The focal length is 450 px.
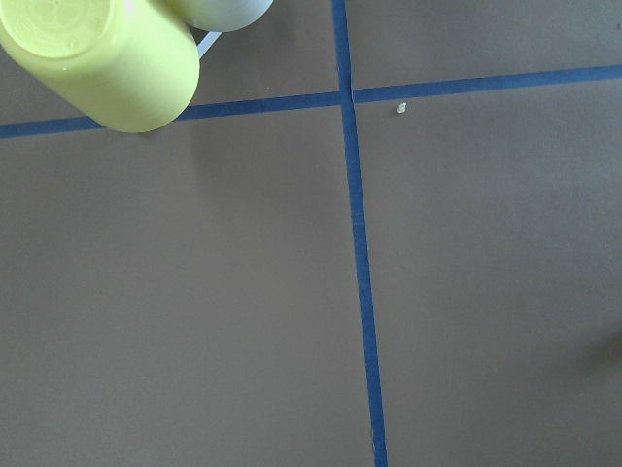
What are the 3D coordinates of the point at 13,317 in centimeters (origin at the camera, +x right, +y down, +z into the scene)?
(-22.4, 6.1, 33.7)

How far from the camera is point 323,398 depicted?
1.125 ft

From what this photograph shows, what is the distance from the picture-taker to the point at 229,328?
0.339 metres

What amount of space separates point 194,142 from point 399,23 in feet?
0.567

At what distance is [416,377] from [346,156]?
0.174 meters

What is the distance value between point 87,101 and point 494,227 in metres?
0.277

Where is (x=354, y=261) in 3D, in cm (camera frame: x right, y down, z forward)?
(3.2, 1.9, 33.8)

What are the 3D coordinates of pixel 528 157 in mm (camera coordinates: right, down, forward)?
(161, -59, 335)

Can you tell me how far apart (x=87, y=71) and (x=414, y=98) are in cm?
22.7

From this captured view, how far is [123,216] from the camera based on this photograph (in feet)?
1.097

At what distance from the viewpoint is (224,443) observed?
13.54 inches

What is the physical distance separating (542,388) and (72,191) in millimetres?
383

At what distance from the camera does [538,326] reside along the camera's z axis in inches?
13.44

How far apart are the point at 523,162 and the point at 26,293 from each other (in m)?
0.382

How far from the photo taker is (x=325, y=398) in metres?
0.343

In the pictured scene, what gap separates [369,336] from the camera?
0.341 m

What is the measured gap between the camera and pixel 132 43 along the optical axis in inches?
7.22

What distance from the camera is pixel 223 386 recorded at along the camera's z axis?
13.45 inches
